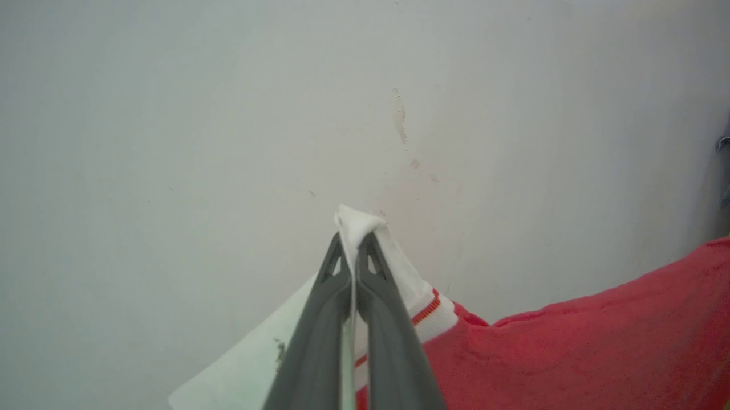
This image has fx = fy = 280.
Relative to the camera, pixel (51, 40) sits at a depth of 27 cm.
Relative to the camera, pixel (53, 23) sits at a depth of 27 cm.
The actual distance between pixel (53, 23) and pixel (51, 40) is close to 2 cm.
